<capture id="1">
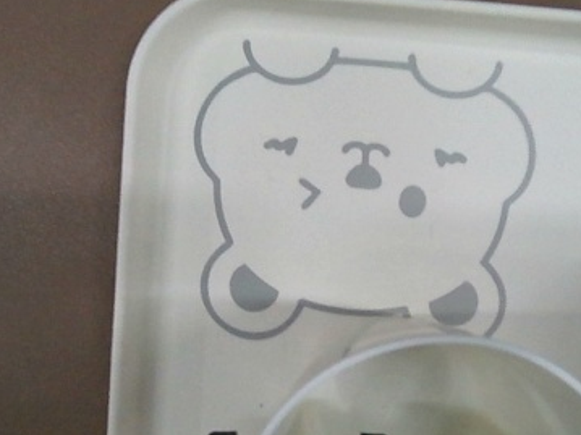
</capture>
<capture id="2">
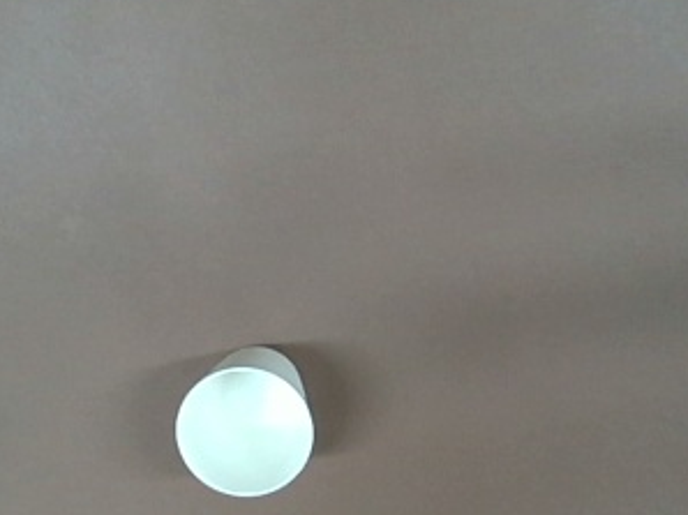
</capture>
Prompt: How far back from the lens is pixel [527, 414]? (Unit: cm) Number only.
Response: 58.2

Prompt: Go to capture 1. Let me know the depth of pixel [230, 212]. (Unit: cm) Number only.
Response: 19.4

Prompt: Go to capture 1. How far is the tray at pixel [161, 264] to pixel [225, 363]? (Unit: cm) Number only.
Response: 3.6

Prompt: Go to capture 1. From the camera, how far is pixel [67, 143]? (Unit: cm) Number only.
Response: 20.1

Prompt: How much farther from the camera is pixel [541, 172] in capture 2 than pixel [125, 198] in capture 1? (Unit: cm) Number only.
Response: 37.1

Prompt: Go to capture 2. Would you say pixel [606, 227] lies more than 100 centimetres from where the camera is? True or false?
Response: false

